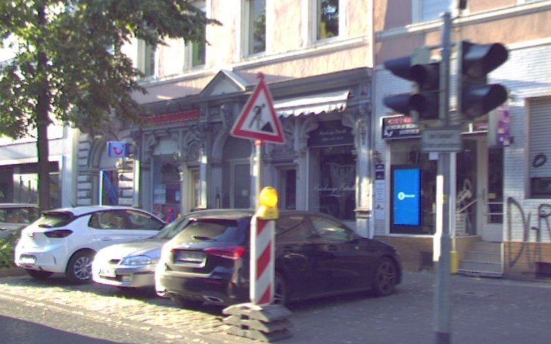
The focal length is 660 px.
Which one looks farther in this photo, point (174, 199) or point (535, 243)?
point (174, 199)

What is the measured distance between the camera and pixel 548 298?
10061 mm

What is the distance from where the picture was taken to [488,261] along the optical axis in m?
13.2

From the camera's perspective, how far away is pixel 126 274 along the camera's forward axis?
1042 centimetres

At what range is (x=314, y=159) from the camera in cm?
1700

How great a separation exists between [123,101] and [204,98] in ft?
16.4

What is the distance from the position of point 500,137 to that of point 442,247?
268 cm

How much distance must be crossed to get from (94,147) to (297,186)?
9.93 m

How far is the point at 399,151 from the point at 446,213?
2.00m

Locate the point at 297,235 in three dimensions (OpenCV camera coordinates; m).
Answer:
(0.26, 0.70, 7.52)

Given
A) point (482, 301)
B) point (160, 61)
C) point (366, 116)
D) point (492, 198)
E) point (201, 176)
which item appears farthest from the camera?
point (160, 61)

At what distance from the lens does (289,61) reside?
16965 mm

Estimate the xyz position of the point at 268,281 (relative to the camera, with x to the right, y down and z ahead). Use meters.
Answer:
(-0.07, 1.22, 7.59)

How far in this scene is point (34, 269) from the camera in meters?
12.4

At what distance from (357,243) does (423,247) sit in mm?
4328

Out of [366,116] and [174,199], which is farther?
[174,199]

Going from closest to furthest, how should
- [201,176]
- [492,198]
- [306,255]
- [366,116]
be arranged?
[306,255]
[492,198]
[366,116]
[201,176]

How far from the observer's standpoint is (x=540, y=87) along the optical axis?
39.8 feet

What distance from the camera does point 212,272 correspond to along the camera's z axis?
851cm

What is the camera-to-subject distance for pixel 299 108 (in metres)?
16.3

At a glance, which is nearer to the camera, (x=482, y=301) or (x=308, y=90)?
(x=482, y=301)

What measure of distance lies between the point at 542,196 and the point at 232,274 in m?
6.94

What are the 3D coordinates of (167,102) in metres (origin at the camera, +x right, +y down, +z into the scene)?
(-3.24, -2.04, 20.21)
